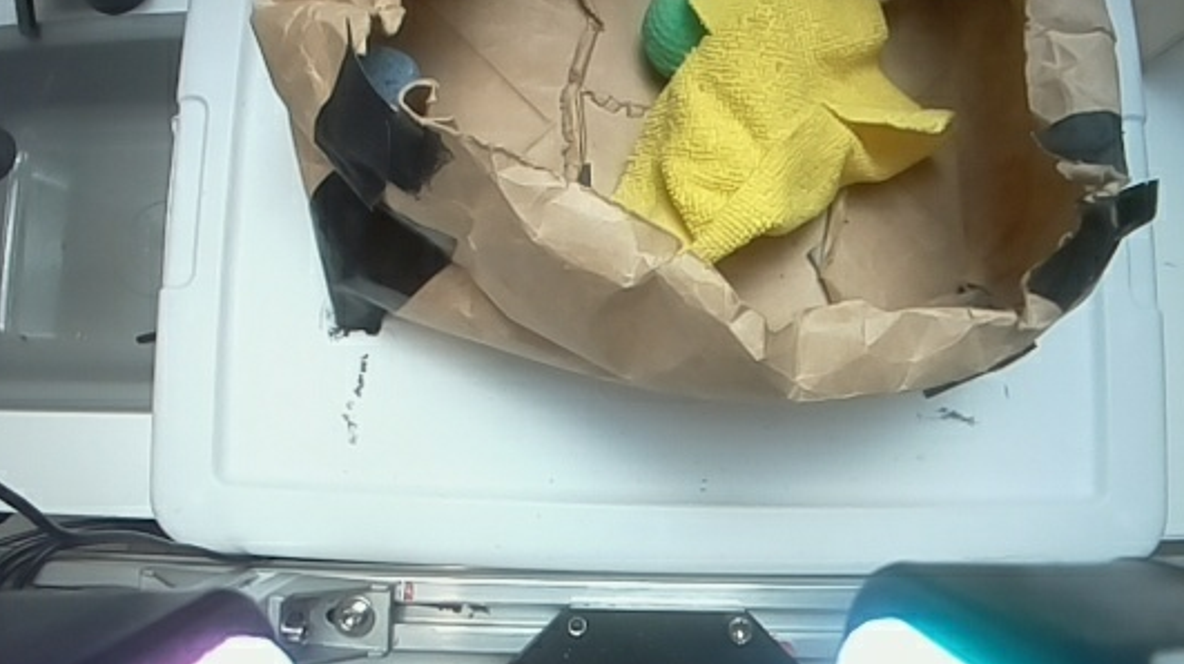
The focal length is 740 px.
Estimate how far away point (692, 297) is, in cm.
18.3
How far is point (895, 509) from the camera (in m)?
0.279
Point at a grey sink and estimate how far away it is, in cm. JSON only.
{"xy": [10, 250], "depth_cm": 33.5}
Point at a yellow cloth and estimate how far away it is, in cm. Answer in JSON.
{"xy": [779, 85], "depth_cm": 24.3}
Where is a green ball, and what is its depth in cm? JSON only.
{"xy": [674, 18], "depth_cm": 27.2}
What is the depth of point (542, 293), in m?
0.202
